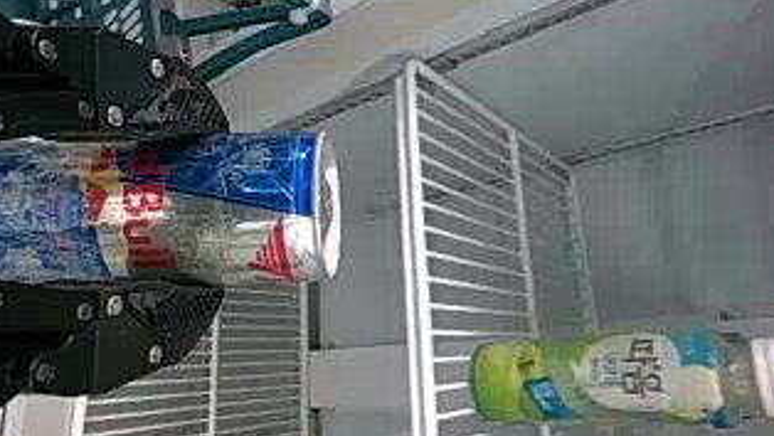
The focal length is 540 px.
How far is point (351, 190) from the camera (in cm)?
68.5
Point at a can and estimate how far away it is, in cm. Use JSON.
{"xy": [208, 208], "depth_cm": 15.1}
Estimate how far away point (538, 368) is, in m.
0.330
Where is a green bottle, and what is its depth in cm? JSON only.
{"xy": [693, 375], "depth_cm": 27.9}
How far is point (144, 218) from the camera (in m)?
0.151
